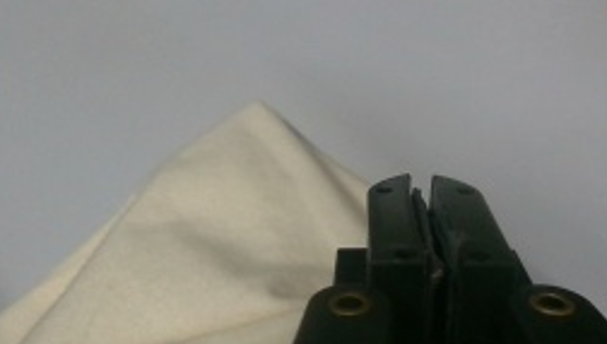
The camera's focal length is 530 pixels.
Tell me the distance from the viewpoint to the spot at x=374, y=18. 8 in
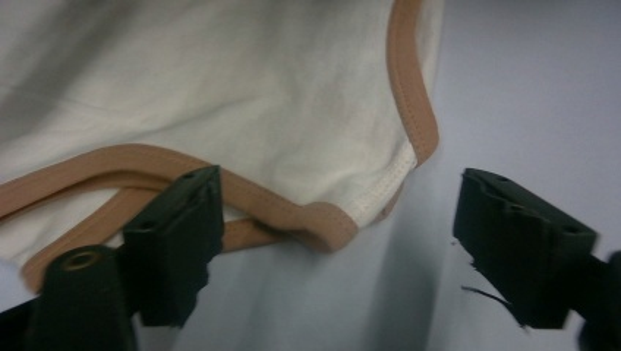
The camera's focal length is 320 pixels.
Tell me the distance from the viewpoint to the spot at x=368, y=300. 4 in
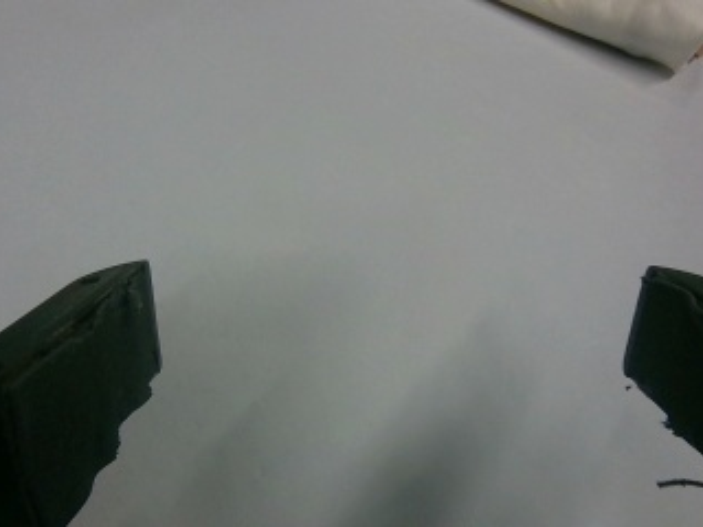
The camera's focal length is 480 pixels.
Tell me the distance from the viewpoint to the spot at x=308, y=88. 8 in
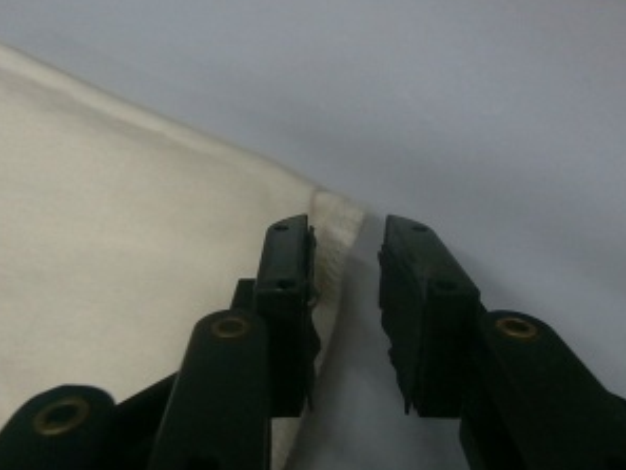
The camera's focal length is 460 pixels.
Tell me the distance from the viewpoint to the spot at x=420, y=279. 3 in
